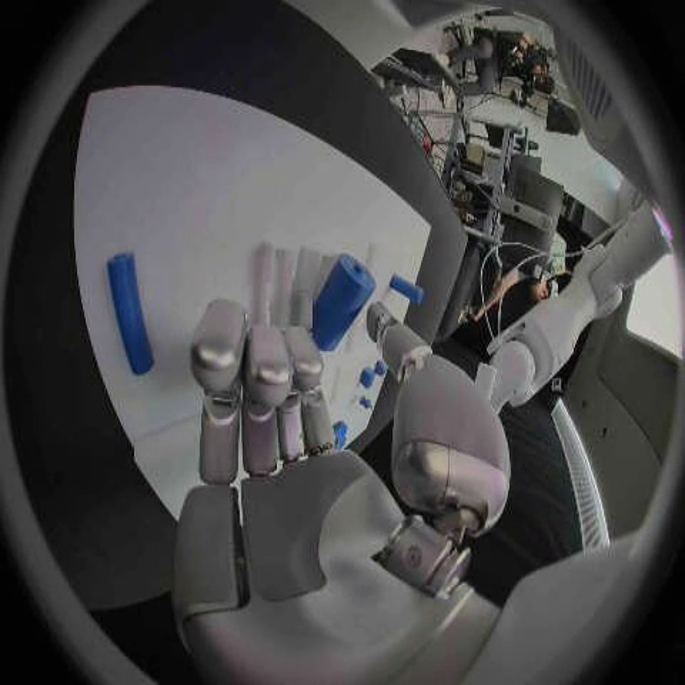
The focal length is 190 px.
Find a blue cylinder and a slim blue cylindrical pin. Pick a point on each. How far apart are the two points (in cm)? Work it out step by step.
Blue cylinder: at (348, 286), depth ~ 13.8 cm
Slim blue cylindrical pin: at (414, 293), depth ~ 22.2 cm
Offset across the image ~ 8.7 cm
Depth offset = 22.2 - 13.8 = 8.4 cm
Distance = sqrt(offset across the image**2 + depth offset**2) = sqrt(8.7**2 + 8.4**2) = 12.1 cm
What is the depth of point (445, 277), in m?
0.486
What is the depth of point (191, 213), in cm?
7.7
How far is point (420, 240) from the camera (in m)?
0.279
